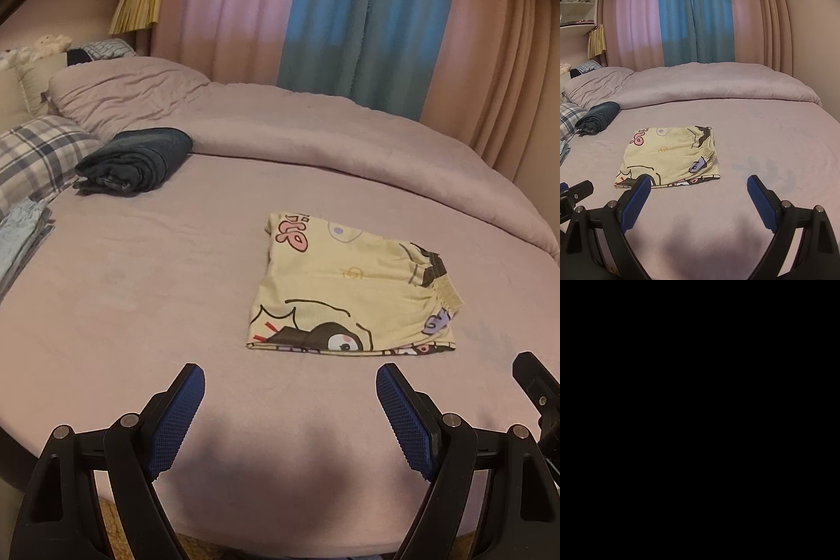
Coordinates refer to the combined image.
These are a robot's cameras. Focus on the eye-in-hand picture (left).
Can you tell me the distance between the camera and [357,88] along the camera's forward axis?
3.397 ft

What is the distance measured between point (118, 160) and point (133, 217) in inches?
5.70

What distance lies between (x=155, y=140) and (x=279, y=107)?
1.876ft

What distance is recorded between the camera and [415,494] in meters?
0.153

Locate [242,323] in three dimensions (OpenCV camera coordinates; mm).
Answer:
(-40, 46, 278)

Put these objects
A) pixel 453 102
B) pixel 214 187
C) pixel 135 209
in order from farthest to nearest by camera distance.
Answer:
pixel 453 102 → pixel 214 187 → pixel 135 209

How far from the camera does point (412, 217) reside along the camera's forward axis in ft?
1.651

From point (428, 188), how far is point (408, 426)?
0.662 meters

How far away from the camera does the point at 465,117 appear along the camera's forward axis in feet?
3.230

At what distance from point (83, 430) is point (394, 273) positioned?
0.406 m

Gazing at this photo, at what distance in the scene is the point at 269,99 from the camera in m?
0.893

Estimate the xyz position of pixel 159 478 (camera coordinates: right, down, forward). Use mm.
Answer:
(-101, 159, 155)

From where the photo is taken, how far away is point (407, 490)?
6.14 inches

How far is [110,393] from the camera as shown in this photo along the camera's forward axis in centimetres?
20.1

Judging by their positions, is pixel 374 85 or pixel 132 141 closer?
pixel 132 141

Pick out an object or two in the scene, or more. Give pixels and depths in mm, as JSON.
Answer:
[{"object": "lilac bed", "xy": [165, 301], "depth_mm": 286}]

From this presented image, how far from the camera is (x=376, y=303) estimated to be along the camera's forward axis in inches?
12.00

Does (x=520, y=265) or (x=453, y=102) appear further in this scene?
(x=453, y=102)
